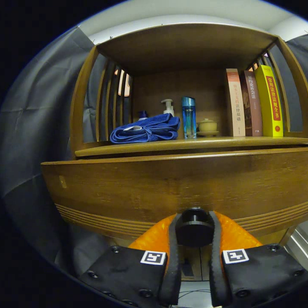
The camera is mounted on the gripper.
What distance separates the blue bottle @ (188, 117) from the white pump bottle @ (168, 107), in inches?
About 4.2 inches

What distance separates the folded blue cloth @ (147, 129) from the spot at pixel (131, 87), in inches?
About 16.3 inches

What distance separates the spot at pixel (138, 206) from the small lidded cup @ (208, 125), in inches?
About 17.0 inches

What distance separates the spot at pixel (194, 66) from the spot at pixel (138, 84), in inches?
About 11.2 inches

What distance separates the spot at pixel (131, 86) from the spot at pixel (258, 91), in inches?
About 22.2 inches

